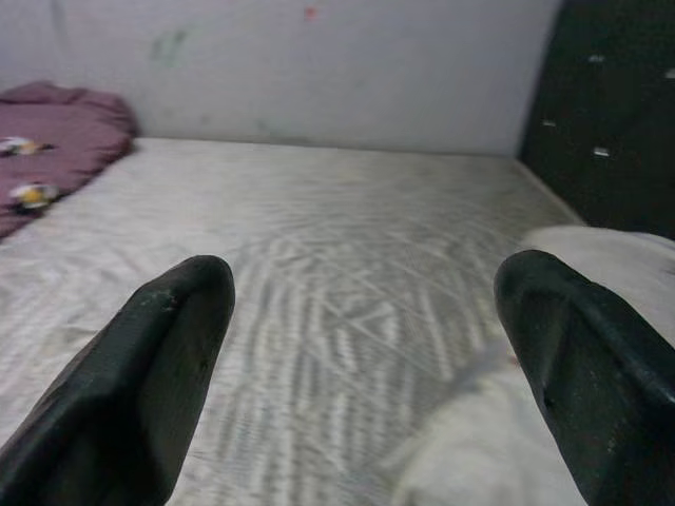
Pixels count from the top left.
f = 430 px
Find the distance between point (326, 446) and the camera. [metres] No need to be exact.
It's 0.49 metres away.

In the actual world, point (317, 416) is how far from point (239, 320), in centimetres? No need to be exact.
roughly 21 centimetres

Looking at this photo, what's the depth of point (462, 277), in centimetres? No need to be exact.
Roughly 81 centimetres from the viewpoint.

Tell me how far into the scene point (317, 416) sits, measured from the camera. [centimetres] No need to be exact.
53 centimetres or so.

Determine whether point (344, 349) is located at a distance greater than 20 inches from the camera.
yes

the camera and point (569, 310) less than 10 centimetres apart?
yes

